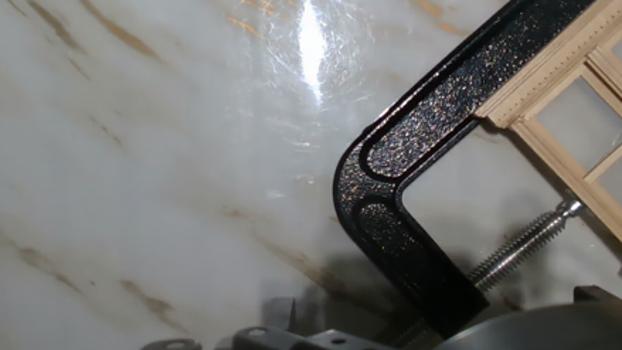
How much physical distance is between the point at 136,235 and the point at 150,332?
6.5 centimetres

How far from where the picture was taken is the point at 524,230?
0.421m

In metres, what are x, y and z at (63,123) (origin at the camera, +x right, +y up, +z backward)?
(-0.164, 0.034, -0.426)

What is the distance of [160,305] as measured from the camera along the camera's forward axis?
0.432 m

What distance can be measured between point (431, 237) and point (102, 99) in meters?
0.236

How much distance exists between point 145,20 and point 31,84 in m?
0.086

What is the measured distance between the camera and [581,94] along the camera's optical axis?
405 millimetres

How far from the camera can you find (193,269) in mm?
430

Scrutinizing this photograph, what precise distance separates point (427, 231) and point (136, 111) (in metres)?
0.209

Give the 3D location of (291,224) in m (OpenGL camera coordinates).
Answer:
(-0.013, -0.033, -0.427)

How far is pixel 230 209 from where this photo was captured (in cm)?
42.8

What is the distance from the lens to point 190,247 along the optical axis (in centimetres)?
42.9

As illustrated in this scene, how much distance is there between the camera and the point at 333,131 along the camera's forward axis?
1.390ft

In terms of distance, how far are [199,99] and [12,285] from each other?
17.5 centimetres

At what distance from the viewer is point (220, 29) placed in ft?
1.382

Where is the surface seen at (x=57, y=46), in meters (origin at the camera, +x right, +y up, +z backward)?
(-0.167, 0.085, -0.423)

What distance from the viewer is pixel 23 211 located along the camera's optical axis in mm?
429

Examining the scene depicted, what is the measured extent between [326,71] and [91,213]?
182mm
